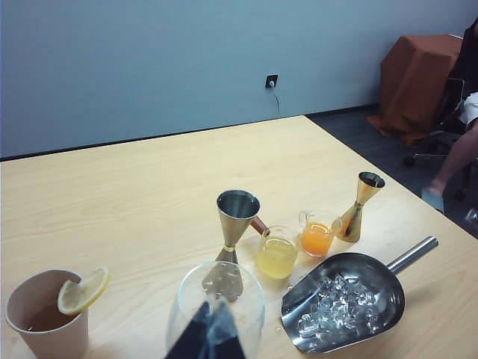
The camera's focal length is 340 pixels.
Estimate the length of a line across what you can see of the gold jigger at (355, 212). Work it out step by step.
Real size ≈ 13.0 cm
Opposite edges: (343, 239), (374, 174)
Size in the image = √((374 − 343)² + (239 − 174)²) = 72 px
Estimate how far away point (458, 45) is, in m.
2.822
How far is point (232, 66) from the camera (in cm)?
209.5
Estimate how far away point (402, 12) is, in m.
2.658
